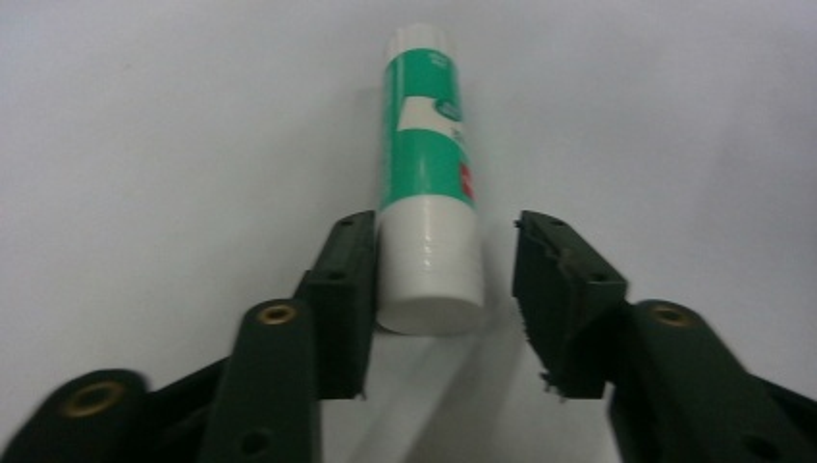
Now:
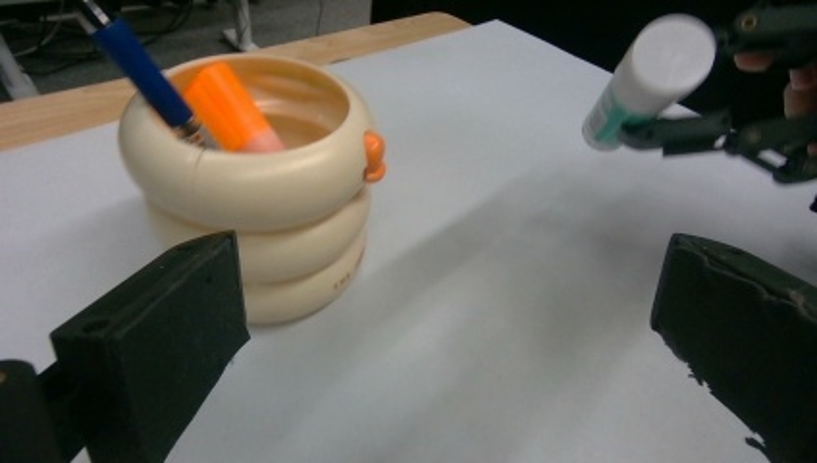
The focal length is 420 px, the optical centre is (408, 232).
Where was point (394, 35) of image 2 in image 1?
out of view
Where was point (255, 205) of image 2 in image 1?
out of view
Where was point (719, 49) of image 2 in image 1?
moved
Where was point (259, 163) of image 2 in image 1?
out of view
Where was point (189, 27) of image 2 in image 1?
out of view
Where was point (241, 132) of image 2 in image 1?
out of view
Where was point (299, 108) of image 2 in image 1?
out of view
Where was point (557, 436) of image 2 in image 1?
out of view
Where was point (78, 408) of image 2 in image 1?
on the gripper
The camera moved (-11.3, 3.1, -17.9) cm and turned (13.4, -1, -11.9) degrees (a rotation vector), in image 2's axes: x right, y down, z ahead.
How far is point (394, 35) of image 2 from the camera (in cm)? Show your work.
Same point in image 1: out of view, so can't triangulate
Depth ~ 53.8 cm
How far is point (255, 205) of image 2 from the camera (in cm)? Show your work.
Same point in image 1: out of view, so can't triangulate
Depth ~ 14.9 cm
